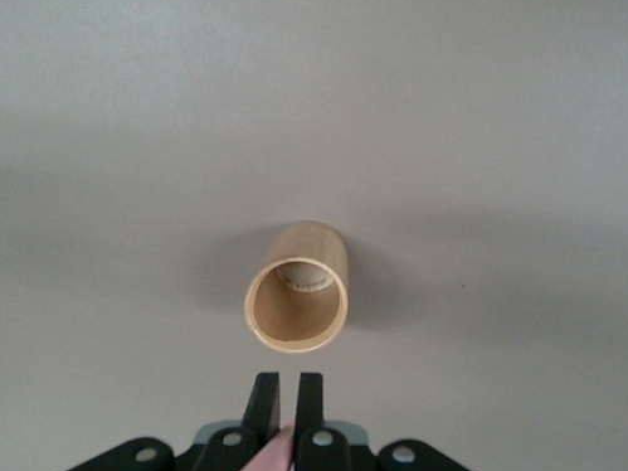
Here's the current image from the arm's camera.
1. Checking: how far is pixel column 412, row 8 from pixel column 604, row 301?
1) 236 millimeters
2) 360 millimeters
2)
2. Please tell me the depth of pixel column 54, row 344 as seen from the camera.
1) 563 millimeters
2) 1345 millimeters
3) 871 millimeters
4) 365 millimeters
1)
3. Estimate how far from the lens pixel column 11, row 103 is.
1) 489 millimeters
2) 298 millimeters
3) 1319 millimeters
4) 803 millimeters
1)
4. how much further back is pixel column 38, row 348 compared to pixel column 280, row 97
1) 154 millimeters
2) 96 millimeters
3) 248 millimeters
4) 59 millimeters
2)
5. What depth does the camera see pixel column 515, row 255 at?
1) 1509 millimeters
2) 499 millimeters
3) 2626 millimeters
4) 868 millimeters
2)
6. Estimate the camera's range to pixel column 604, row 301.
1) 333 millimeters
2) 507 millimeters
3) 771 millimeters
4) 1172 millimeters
2)
